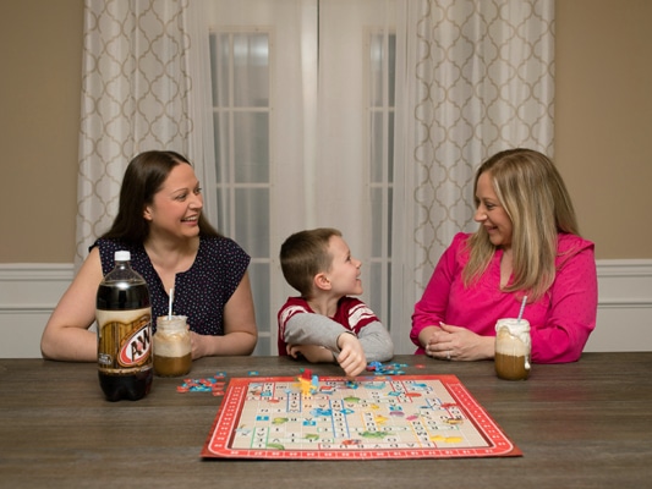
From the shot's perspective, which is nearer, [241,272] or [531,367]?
[531,367]

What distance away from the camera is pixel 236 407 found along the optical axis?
133 cm

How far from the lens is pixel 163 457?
1093 millimetres

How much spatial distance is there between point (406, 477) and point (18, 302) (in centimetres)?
275

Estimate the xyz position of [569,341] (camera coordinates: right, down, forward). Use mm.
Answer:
(605, 242, 1748)

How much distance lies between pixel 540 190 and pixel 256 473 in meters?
1.31

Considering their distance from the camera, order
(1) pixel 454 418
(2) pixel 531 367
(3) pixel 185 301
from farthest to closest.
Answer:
1. (3) pixel 185 301
2. (2) pixel 531 367
3. (1) pixel 454 418

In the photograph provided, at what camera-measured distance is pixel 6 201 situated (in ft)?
10.7

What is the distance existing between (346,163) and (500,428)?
2.14 metres

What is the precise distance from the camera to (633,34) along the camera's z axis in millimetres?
3266

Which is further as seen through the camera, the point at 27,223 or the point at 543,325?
the point at 27,223

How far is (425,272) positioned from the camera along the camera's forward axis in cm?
324

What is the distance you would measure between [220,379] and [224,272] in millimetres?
664

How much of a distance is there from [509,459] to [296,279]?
0.93m

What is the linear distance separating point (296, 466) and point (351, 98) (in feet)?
7.75

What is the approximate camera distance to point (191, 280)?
6.97ft

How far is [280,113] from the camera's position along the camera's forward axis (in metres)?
3.21

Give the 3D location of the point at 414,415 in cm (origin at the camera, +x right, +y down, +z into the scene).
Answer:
(16, 31, 128)

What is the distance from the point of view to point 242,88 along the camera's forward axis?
3202mm

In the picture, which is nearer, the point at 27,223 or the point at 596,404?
the point at 596,404

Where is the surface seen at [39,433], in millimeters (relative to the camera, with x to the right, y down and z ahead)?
(-492, 325, 1210)

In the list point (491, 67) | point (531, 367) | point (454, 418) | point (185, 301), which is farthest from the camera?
point (491, 67)

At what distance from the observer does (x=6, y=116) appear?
3.23 metres
